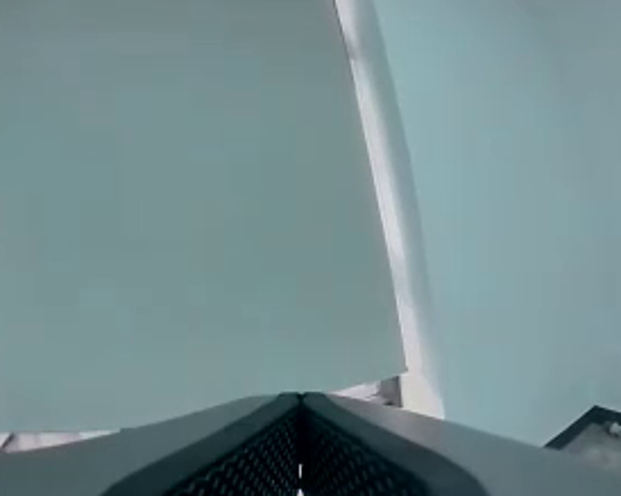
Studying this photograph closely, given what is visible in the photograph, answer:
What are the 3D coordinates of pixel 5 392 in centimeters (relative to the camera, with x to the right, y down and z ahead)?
(-91.2, 45.3, 78.3)

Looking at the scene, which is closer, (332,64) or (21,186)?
(21,186)

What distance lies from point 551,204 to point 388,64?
858 mm

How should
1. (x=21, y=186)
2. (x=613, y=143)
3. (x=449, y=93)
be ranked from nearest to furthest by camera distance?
(x=21, y=186), (x=449, y=93), (x=613, y=143)

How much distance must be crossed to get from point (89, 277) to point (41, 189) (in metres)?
0.30

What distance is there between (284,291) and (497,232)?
74.1 cm

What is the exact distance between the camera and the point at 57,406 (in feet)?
2.72

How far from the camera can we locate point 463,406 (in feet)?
3.34

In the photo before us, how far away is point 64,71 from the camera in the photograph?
0.85 meters

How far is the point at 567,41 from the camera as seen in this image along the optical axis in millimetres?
1221

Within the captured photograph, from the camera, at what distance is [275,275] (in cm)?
101.6

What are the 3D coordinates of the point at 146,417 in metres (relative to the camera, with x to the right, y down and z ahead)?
(-0.481, 0.508, 0.900)

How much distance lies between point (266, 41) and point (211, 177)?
20.49 inches

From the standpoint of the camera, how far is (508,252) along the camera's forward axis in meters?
1.10

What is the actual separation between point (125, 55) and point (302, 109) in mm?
605

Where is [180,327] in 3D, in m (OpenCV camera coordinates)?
(-0.373, 0.231, 0.936)

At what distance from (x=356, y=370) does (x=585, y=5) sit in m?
1.84

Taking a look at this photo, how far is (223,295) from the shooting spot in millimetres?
971

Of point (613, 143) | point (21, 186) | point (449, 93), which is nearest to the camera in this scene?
point (21, 186)

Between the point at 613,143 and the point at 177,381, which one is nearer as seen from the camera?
the point at 177,381

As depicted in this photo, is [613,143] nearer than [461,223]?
No

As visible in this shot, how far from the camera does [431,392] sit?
104.5cm

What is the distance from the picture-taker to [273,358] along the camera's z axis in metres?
1.00
